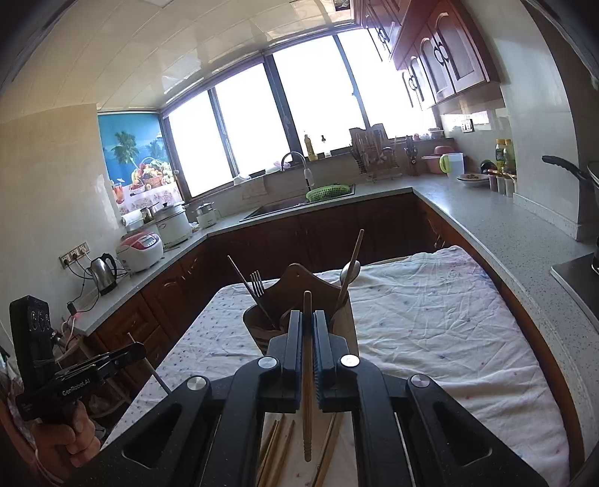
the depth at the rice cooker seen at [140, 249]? 1.09m
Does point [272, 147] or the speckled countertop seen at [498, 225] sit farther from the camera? point [272, 147]
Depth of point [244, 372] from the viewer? 0.07m
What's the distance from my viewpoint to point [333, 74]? 1.53m
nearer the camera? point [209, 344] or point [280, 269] point [209, 344]
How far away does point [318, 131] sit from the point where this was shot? 1.78m
